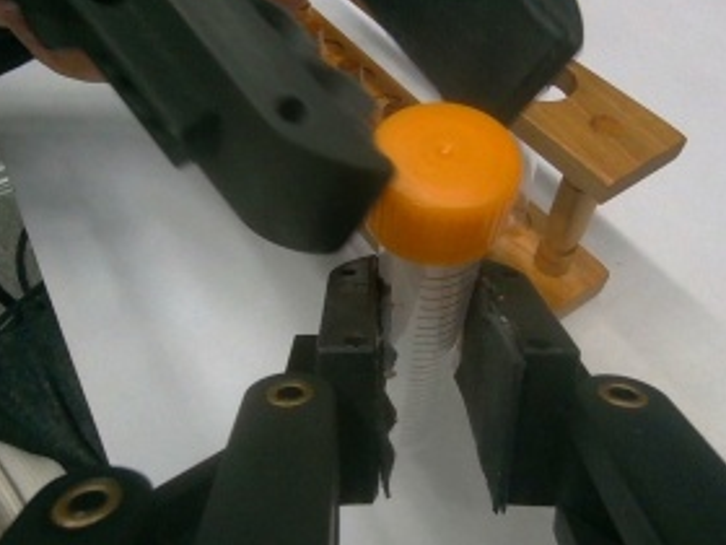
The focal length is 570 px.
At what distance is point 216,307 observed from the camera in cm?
23.7

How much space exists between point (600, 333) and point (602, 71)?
0.18 meters

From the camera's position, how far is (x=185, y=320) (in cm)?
23.4

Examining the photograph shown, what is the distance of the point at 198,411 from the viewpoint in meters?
0.21

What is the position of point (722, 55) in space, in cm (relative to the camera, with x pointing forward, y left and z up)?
(33.2, -21.3, 12.9)

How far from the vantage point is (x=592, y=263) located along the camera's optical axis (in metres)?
0.23

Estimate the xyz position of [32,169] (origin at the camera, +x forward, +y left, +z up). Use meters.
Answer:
(0.288, 0.169, 0.052)

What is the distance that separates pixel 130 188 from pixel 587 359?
8.83 inches

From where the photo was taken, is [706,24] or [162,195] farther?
[706,24]

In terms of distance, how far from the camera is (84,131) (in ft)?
1.00

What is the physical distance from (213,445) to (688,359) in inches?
7.26

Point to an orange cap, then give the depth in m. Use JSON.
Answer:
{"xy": [444, 162], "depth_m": 0.061}

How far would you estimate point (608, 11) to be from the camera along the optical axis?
361mm

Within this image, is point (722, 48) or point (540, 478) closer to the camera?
point (540, 478)

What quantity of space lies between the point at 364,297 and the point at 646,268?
20.6 centimetres

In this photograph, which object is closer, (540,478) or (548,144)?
(540,478)

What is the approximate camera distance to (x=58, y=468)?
245 millimetres

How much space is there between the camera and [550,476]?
0.08 m
